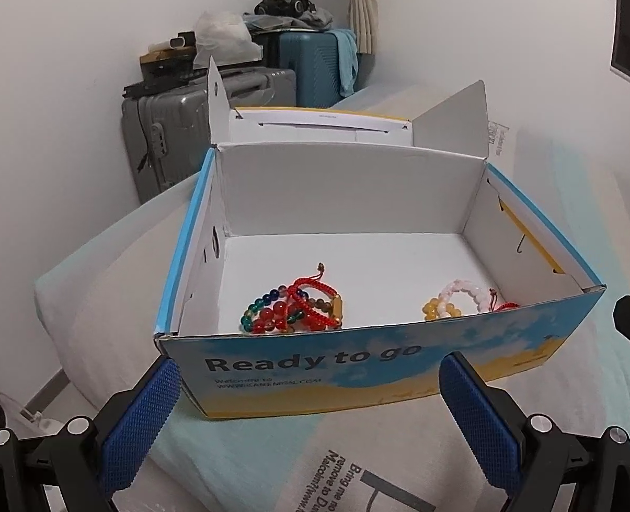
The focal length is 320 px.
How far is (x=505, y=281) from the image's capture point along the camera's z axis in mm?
339

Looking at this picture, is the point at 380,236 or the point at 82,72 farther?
the point at 82,72

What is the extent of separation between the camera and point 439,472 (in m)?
0.195

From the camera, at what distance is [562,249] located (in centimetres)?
24.5

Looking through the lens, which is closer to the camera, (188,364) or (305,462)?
(188,364)

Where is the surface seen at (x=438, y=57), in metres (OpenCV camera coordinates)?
(0.484, -0.781, 1.016)

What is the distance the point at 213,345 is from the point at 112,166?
794 millimetres

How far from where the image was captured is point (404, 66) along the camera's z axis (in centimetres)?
111.0

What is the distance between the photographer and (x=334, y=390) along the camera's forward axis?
207mm

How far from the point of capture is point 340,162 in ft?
1.130

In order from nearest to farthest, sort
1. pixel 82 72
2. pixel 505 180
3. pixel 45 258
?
pixel 505 180 < pixel 82 72 < pixel 45 258

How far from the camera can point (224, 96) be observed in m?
0.424

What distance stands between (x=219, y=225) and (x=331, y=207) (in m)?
0.133

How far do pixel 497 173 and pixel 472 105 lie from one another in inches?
4.69

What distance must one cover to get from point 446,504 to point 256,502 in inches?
5.77

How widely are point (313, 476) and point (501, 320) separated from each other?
17.3cm

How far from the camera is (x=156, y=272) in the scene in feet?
1.127

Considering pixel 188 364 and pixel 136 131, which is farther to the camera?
pixel 136 131

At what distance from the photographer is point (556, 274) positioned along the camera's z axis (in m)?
0.255

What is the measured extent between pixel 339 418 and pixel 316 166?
0.253 m

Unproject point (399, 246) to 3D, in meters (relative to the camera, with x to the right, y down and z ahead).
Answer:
(0.106, -0.012, 0.398)

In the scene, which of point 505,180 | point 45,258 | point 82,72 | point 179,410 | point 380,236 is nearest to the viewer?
point 179,410

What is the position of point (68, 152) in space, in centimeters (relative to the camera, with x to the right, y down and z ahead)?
(-59.3, -26.1, 58.2)
